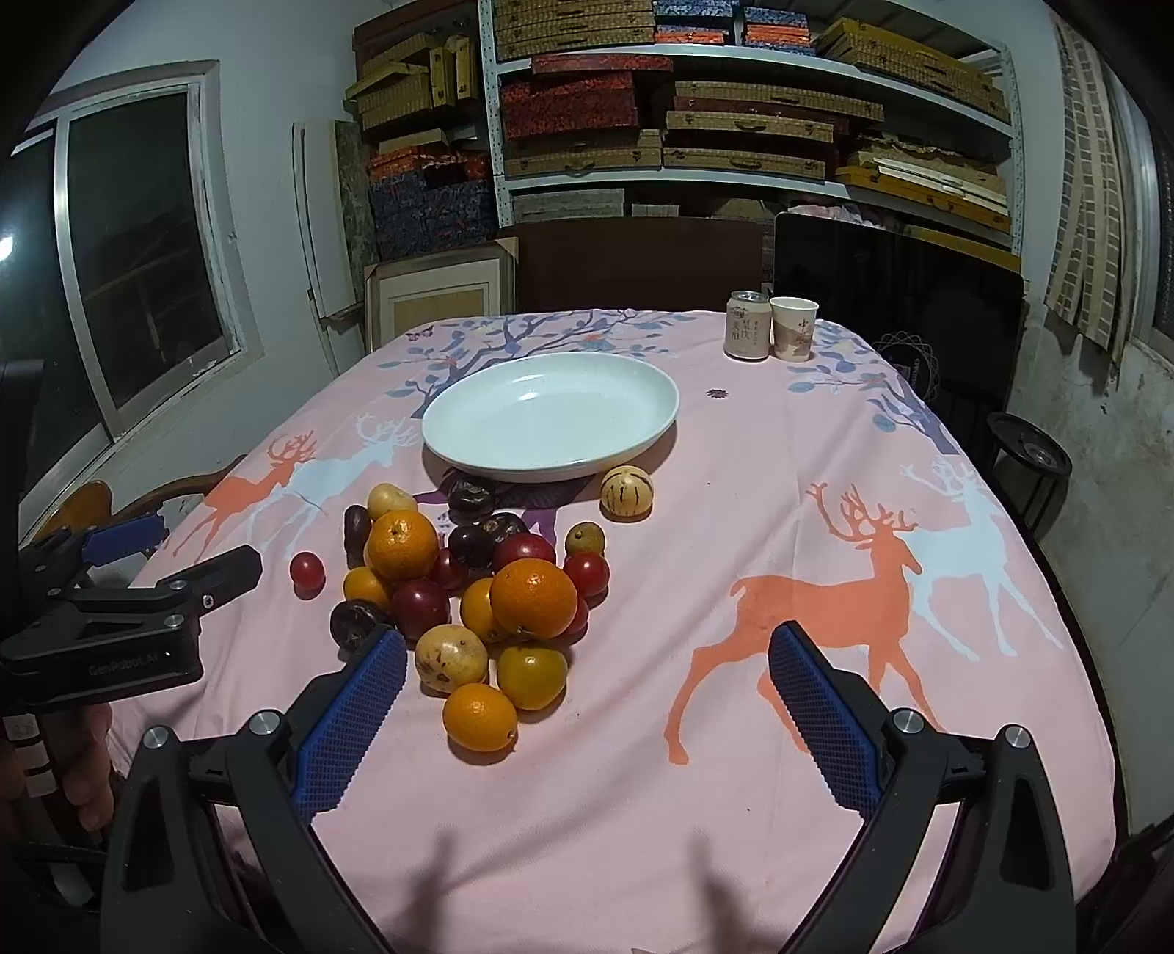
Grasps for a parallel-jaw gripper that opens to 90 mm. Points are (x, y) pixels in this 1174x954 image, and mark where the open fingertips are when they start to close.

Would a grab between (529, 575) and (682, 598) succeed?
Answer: No

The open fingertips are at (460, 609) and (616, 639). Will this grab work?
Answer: Yes

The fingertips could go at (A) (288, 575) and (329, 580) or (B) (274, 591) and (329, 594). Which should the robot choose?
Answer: A

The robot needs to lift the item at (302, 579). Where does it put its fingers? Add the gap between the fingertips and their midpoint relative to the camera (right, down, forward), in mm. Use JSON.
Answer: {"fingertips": [[285, 593], [334, 559]], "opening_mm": 50, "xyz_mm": [-218, 59, 299]}

